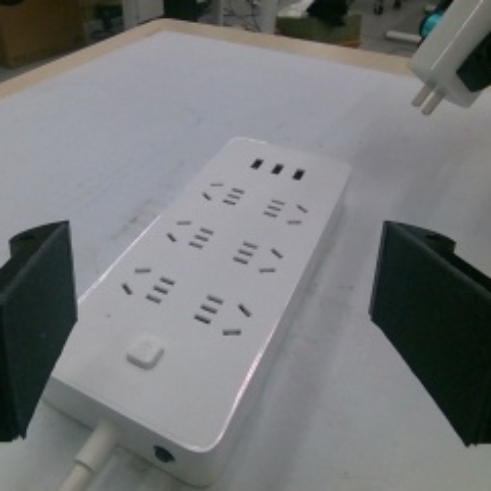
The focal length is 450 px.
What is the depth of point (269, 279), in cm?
21.4
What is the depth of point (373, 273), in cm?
25.7
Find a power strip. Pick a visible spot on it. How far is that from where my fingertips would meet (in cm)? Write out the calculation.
Where the fingertips would meet: at (224, 253), depth: about 11.2 cm
Power strip: at (189, 307), depth: about 20.1 cm
Ahead = object depth - fingertip depth = 20.1 - 11.2 = 8.9 cm
Right of the fingertips: about -0.8 cm
Down from the fingertips: about 2.6 cm
Straight-line distance = sqrt(ahead^2 + right^2 + down^2) = sqrt(8.9^2 + (-0.8)^2 + 2.6^2) = 9.3 cm
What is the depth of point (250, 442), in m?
0.184
